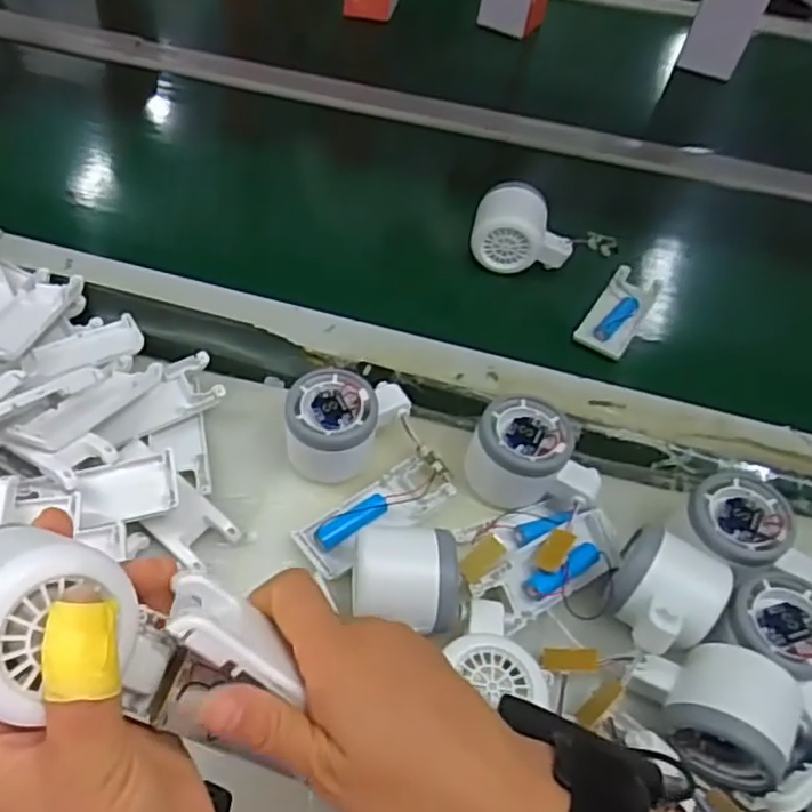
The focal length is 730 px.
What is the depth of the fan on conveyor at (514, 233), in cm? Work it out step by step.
Edge pixels: (469, 242), (573, 242)
Real size: about 8.8 cm
Apparent size = 573 - 469 = 104 px
Distance from the camera = focal length * real size / apparent size = 730 * 8.8 / 104 = 61.8 cm
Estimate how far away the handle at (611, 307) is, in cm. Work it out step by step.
Edge pixels: (630, 268), (584, 346)
Real size: about 7.3 cm
Apparent size = sqrt((630 - 584)^2 + (346 - 268)^2) = 91 px
Distance from the camera = focal length * real size / apparent size = 730 * 7.3 / 91 = 58.6 cm
